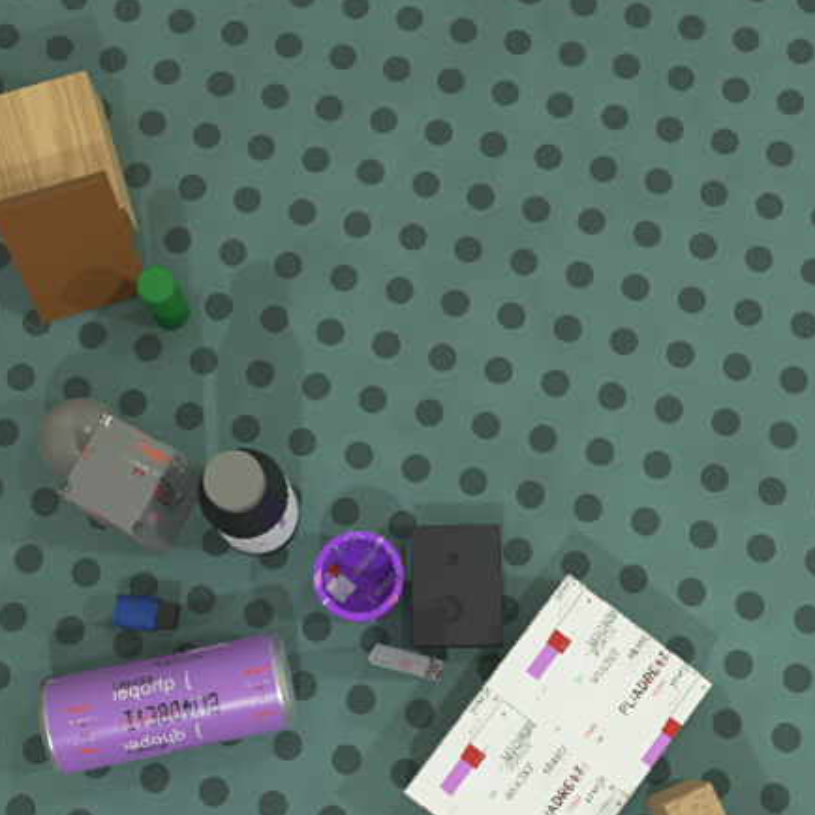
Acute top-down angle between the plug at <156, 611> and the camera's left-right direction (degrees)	6
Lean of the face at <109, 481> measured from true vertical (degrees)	90
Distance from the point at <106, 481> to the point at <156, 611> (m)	0.112
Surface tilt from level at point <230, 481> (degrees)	0
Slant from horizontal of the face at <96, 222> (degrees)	57
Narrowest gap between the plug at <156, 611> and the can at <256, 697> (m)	0.016
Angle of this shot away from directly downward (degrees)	12
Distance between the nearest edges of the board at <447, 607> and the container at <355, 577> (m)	0.005
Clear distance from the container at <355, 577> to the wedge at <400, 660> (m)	0.013
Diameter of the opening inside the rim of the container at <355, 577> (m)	0.042
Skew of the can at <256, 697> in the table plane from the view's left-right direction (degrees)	12
